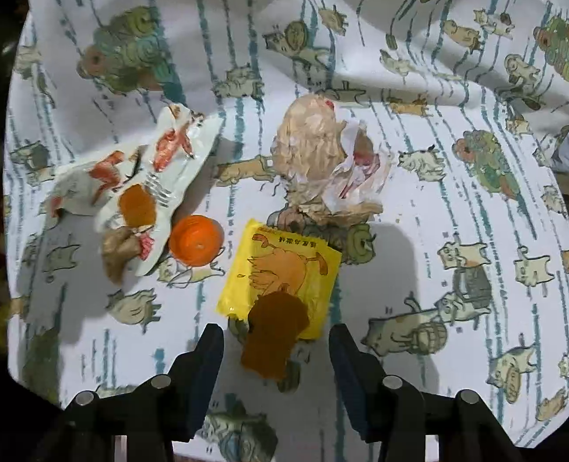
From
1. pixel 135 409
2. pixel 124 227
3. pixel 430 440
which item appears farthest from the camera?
pixel 124 227

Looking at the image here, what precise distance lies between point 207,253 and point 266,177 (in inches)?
2.59

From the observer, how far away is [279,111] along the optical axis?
211mm

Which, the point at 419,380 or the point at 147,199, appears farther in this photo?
the point at 147,199

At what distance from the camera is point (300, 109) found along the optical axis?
5.32 inches

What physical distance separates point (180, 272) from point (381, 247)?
12.4 centimetres

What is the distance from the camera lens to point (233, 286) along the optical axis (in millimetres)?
147

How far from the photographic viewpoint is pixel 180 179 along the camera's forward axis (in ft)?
0.519

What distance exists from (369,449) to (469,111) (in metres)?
0.293

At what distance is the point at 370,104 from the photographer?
0.688 ft

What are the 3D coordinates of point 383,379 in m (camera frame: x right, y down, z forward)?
(0.032, 0.045, 0.071)

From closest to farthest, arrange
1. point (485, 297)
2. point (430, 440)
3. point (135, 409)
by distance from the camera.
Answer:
point (135, 409) → point (430, 440) → point (485, 297)

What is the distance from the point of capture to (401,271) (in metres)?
0.148

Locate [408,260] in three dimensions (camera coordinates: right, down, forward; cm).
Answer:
(7.5, 1.6, 15.1)

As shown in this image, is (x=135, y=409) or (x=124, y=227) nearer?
(x=135, y=409)

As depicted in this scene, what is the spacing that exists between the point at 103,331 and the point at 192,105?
0.610 feet

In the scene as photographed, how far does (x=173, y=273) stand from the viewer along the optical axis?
0.158 meters

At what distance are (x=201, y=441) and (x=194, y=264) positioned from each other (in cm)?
10.8

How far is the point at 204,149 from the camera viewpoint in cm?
15.6

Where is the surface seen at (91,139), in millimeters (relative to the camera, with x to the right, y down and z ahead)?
(-179, -92, 197)

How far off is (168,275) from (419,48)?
0.289 m

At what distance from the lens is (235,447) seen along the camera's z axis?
11.1cm

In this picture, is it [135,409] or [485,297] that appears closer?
[135,409]
